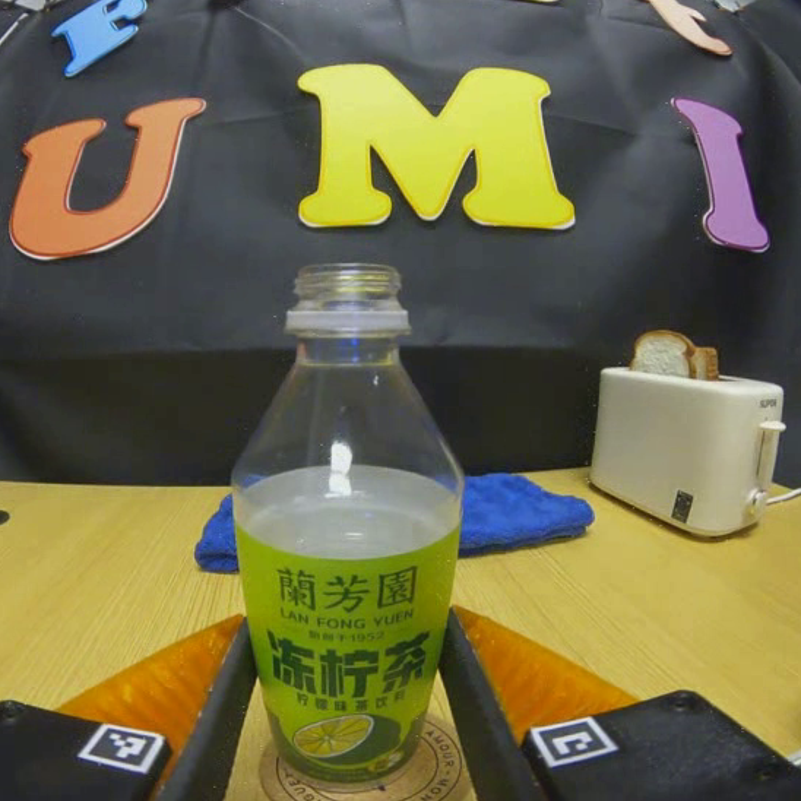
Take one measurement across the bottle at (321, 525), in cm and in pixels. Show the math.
Real size ≈ 5.4 cm
Edge pixels: (234, 525), (461, 525)
Apparent size = 461 - 234 = 227 px
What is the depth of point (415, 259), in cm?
49.9
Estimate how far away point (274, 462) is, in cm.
10.7
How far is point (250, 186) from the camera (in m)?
0.50
